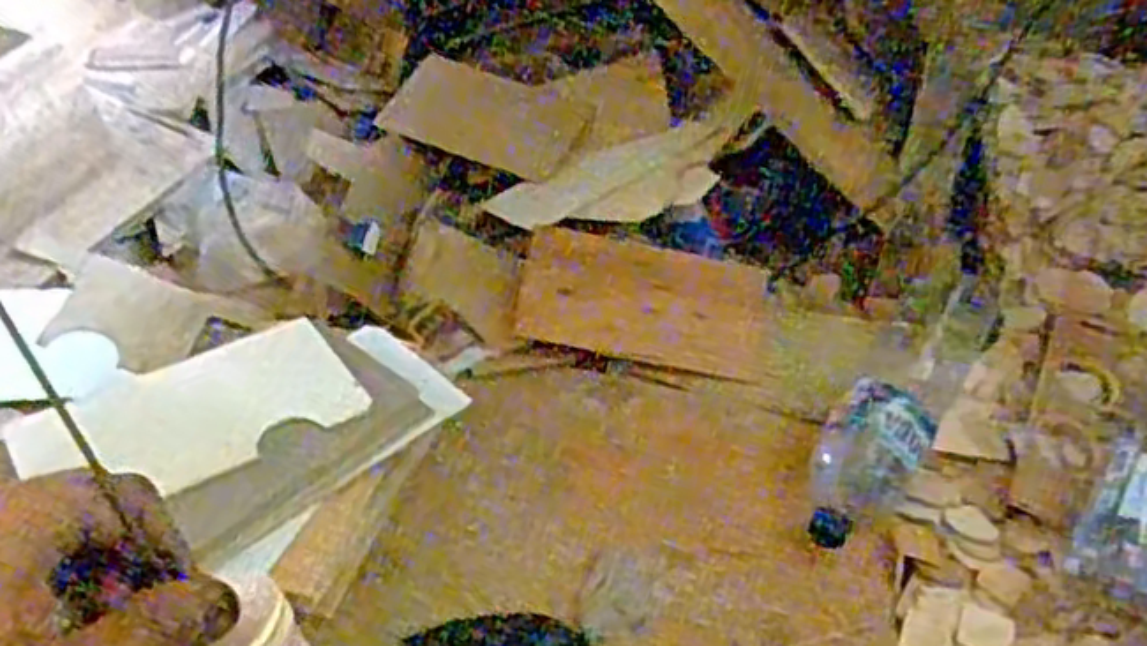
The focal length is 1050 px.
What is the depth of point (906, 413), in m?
0.913
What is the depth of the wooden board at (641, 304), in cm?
108.7
